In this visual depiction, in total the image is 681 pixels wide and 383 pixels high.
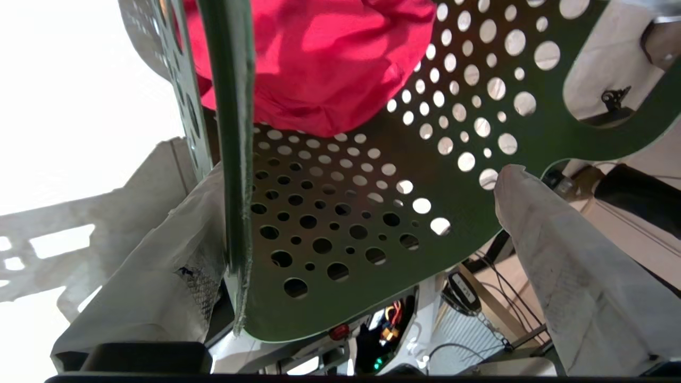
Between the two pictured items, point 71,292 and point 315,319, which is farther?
point 71,292

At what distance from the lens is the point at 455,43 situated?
31.8 cm

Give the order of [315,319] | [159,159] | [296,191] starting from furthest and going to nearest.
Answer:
[159,159] → [296,191] → [315,319]

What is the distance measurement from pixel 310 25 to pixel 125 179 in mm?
358

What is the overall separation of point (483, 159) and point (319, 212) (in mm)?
159

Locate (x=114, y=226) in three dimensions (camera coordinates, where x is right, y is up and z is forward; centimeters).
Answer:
(-32.2, -4.7, 49.1)

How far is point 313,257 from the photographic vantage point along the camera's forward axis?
28.2 cm

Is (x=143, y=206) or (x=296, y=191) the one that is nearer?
(x=296, y=191)

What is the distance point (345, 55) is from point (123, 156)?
335 millimetres

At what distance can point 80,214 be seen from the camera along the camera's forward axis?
45.7 centimetres

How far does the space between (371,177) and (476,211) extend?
0.11 metres

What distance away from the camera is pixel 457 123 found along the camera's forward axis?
335 millimetres

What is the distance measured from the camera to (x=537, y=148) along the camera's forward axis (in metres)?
0.28

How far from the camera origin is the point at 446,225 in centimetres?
33.2

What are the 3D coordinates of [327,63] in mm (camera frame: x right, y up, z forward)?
(-10, 103, 275)

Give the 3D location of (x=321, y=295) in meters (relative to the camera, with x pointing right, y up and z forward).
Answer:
(-0.014, -0.076, 0.259)

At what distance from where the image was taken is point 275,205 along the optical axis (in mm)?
316

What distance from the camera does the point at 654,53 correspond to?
2.216 feet

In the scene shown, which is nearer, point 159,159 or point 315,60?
point 315,60

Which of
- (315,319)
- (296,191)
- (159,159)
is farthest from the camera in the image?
(159,159)

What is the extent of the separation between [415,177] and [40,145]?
424 millimetres

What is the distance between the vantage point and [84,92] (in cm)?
39.9

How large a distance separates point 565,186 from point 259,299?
92.0 centimetres
